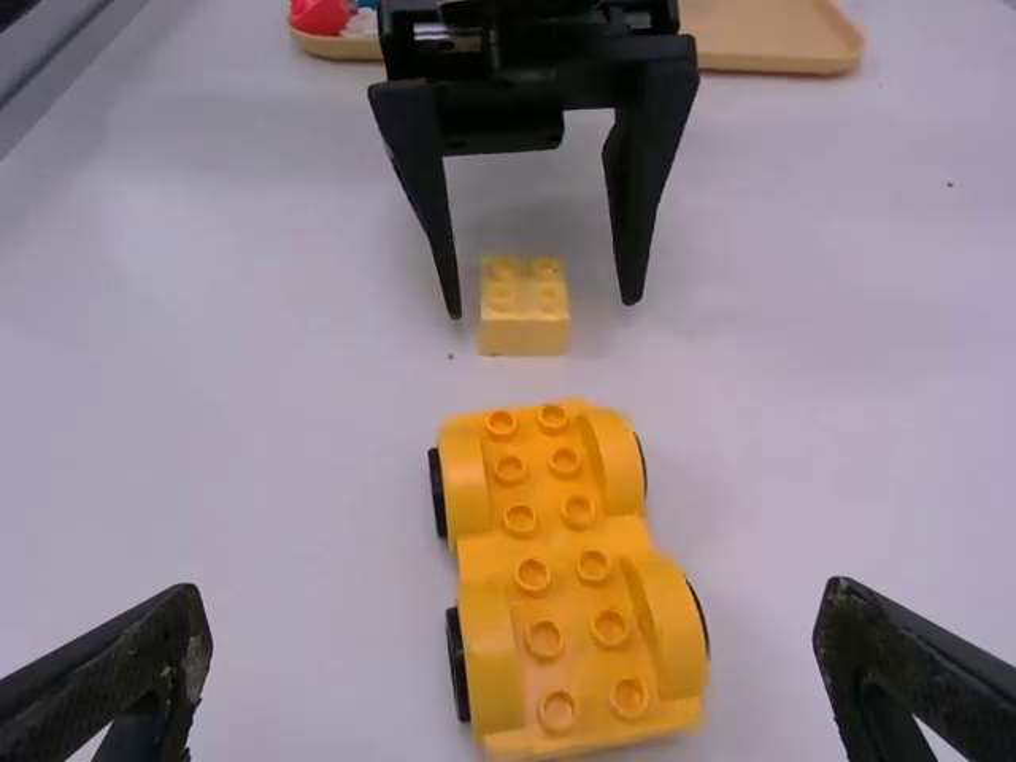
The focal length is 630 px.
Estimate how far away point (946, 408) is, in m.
0.229
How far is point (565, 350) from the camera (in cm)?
24.0
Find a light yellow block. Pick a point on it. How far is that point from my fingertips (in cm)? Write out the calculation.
Where the fingertips would meet: pixel (514, 616), depth ≈ 9.5 cm
Light yellow block: pixel (524, 292), depth ≈ 23.4 cm
Forward = object depth - fingertip depth = 23.4 - 9.5 = 13.9 cm
Right of the fingertips ≈ 0.5 cm
Down from the fingertips ≈ -7.1 cm
Total distance = √(forward² + right² + down²) = √(13.9² + 0.5² + (-7.1)²) = 15.6 cm
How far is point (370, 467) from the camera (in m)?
0.204
